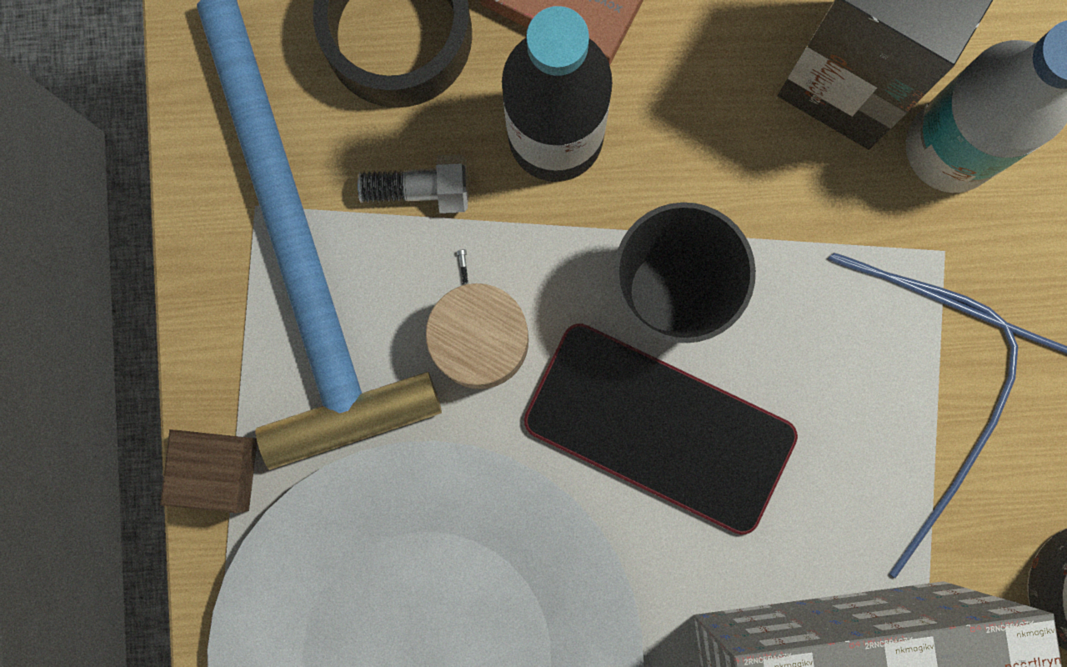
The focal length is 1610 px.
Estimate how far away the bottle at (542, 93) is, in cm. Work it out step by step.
True span: about 5.7 cm
Edges: (503, 93), (610, 93)
Span in the image = 610 - 503 = 107 px
Depth = focal length * true span / span in the image = 1610 * 5.7 / 107 = 85.8 cm
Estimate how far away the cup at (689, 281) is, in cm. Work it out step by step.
True span: about 7.9 cm
Edges: (653, 209), (716, 335)
Span in the image = sqrt((716 - 653)^2 + (335 - 209)^2) = 141 px
Depth = focal length * true span / span in the image = 1610 * 7.9 / 141 = 90.2 cm
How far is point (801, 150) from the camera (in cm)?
100.4
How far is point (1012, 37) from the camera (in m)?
1.01
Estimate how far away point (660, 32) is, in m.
1.01
